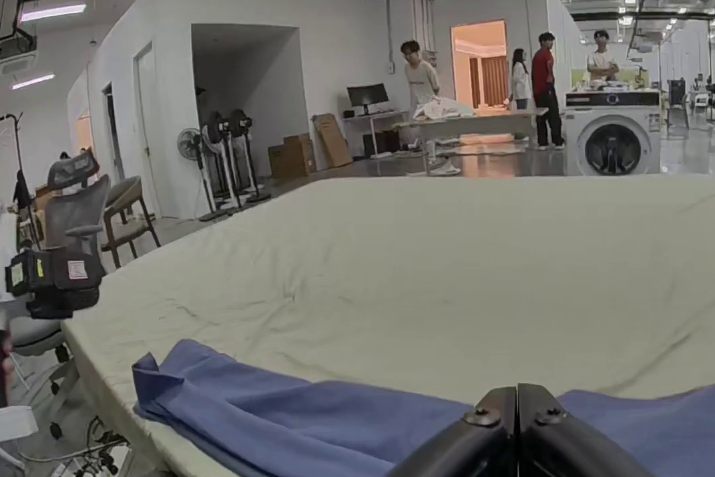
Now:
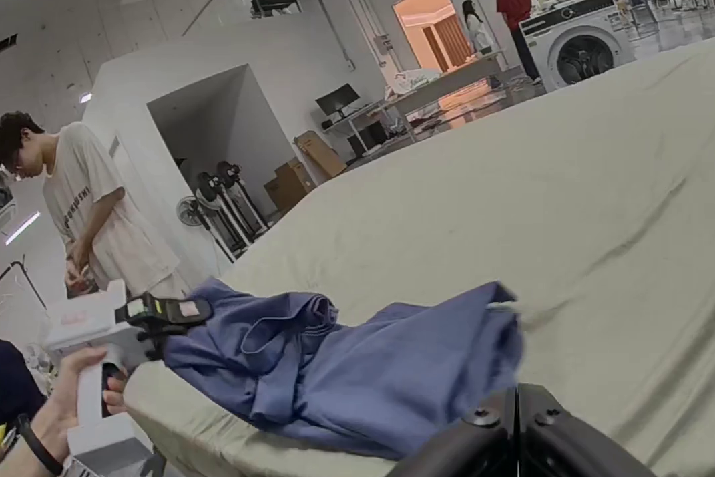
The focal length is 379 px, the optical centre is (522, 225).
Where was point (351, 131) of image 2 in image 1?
[368, 129]
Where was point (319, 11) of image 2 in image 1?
[382, 5]
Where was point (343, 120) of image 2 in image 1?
[365, 116]
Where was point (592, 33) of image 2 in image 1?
[629, 126]
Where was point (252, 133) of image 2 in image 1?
[276, 94]
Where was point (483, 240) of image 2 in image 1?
[476, 325]
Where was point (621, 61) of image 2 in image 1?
[650, 165]
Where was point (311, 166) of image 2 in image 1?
[319, 147]
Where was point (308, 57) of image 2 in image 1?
[355, 44]
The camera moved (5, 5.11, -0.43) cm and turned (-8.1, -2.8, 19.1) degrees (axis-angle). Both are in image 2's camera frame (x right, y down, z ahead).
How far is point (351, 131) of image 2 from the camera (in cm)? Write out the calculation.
Same point in image 1: (368, 129)
Lens distortion: too large to triangulate
Estimated depth ≈ 616.4 cm
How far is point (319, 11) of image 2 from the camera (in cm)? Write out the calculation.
Same point in image 1: (382, 5)
Lens distortion: too large to triangulate
Estimated depth ≈ 589.1 cm
